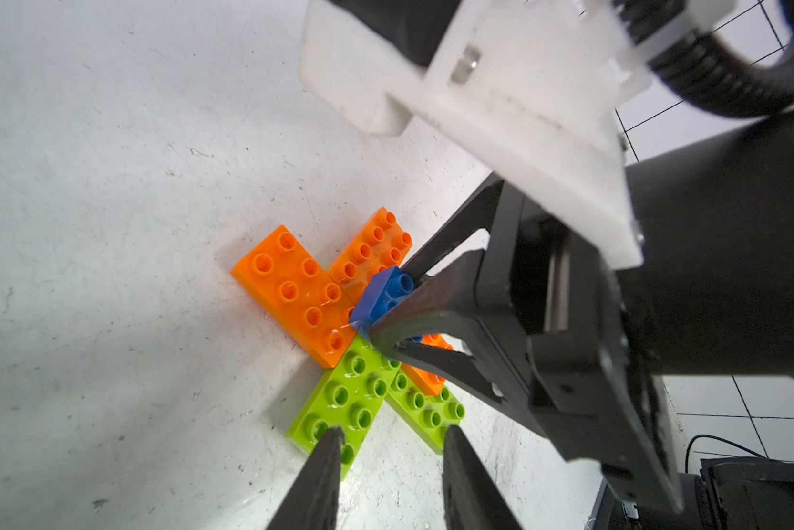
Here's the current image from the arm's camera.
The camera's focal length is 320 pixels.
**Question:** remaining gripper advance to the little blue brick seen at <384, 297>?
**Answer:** The little blue brick seen at <384, 297> is 0.065 m ahead.

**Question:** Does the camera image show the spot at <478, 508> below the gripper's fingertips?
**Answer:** Yes.

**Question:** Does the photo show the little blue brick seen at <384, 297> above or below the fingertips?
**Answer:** In the photo, the little blue brick seen at <384, 297> is above the fingertips.

